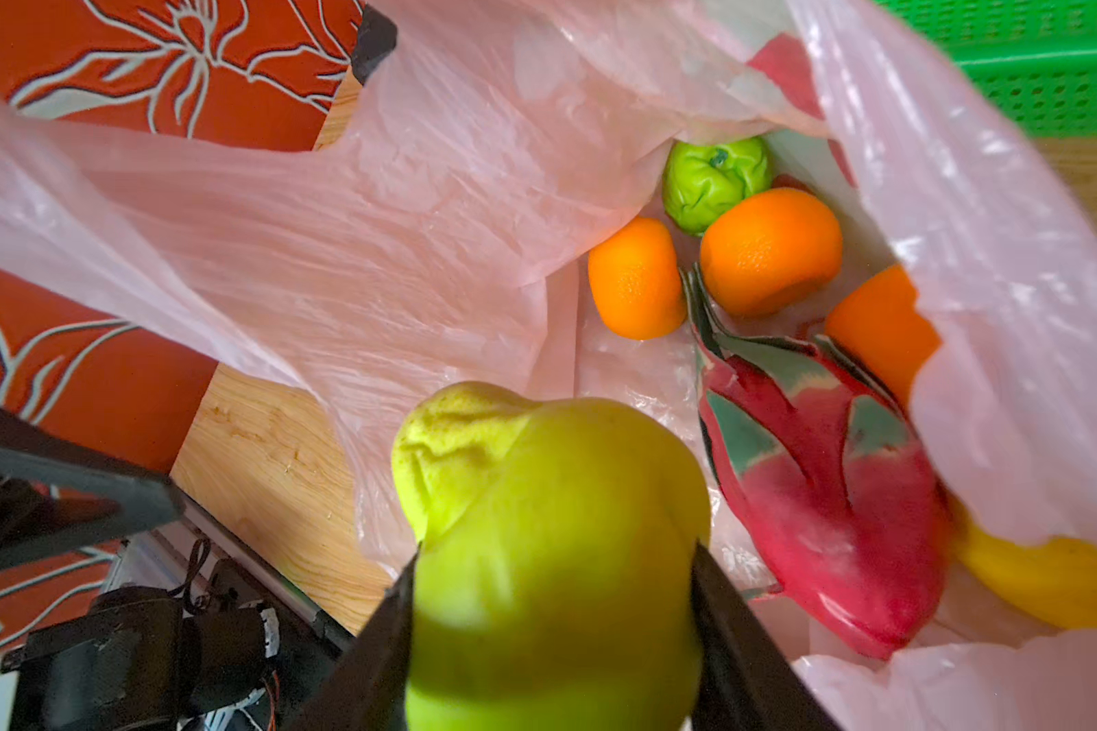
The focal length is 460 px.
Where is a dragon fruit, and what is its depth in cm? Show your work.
Pixel: (829, 486)
Edges: (727, 500), (894, 402)
Apparent size = √((894 − 727)² + (500 − 402)²) = 194 px
Real size ≈ 7.8 cm
Distance from the camera = focal length × real size / apparent size = 460 × 7.8 / 194 = 18.5 cm
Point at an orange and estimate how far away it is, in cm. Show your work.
Pixel: (770, 252)
Edges: (744, 199), (795, 300)
Apparent size = √((795 − 744)² + (300 − 199)²) = 113 px
Real size ≈ 5.9 cm
Distance from the camera = focal length × real size / apparent size = 460 × 5.9 / 113 = 24.0 cm
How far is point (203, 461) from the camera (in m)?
0.546
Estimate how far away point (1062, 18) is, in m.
0.264
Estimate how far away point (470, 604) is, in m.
0.073
